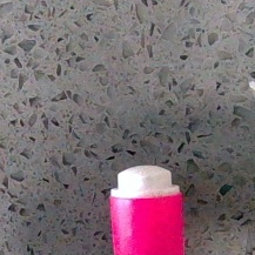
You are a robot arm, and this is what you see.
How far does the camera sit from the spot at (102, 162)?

11.0 centimeters

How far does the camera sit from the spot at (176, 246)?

9.8 centimeters

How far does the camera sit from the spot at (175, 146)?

10.8 centimeters

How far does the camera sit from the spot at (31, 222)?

11.2 centimeters

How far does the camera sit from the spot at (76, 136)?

11.1 centimeters

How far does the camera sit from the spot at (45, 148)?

11.2 centimeters

